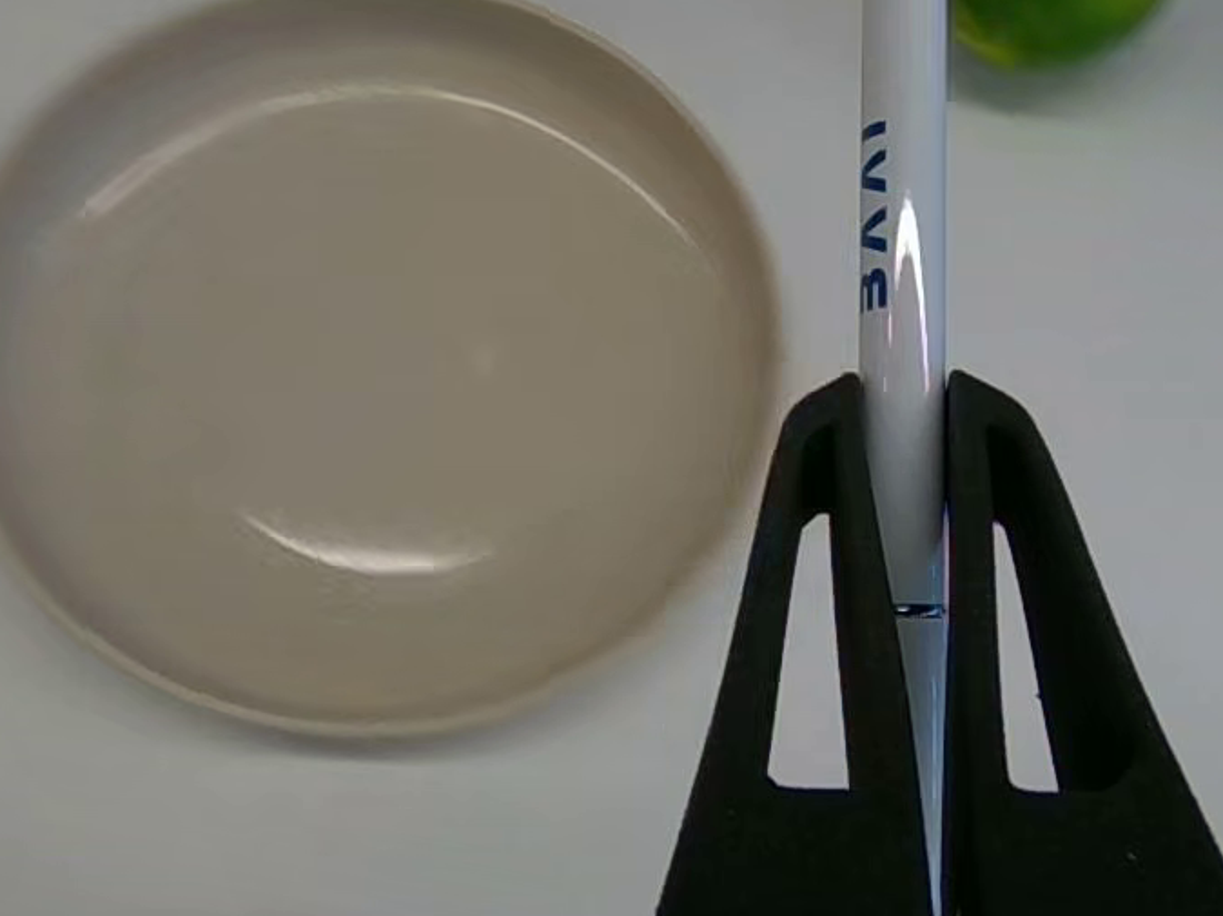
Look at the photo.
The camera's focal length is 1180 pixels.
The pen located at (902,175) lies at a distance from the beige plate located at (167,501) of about 10.6 inches.
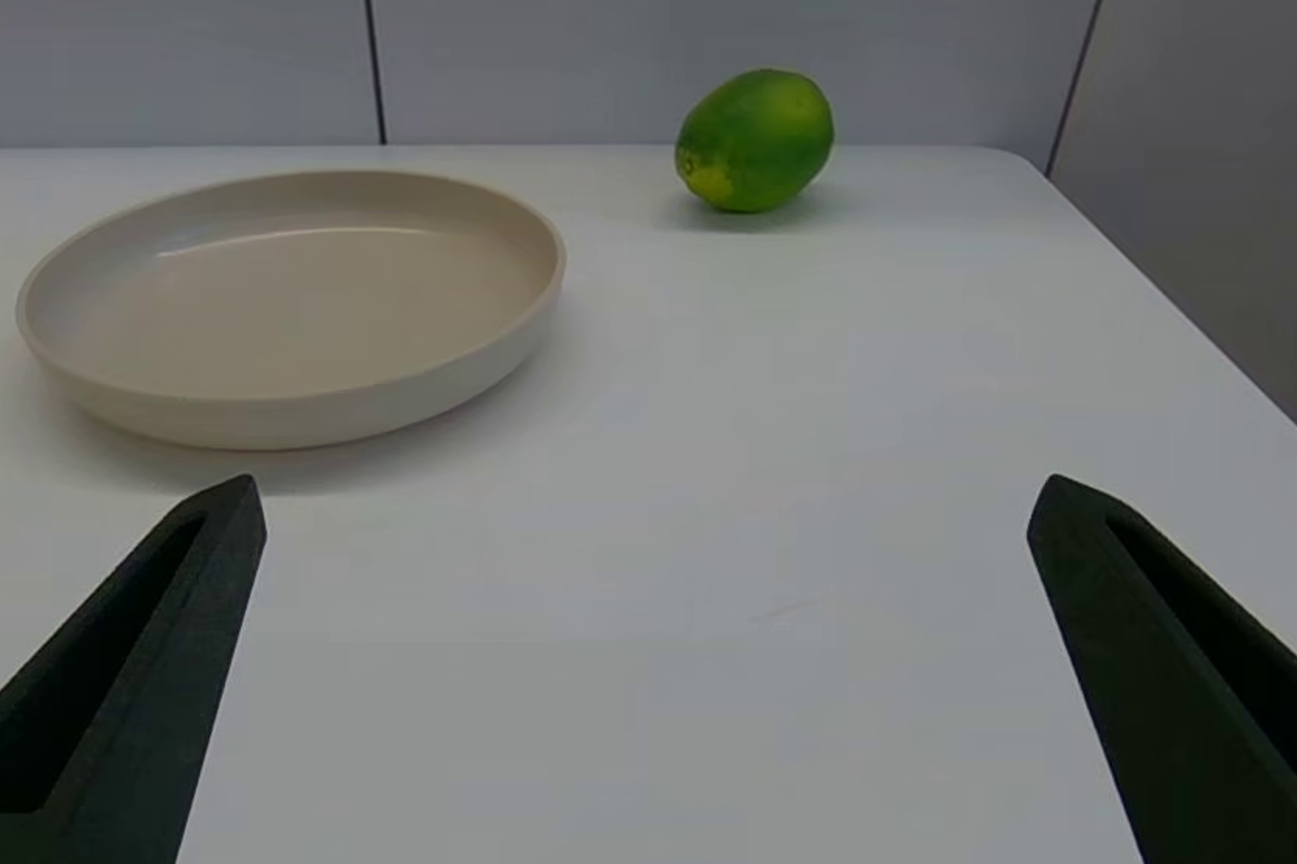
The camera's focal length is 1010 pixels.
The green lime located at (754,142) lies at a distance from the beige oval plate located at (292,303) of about 8.6 inches.
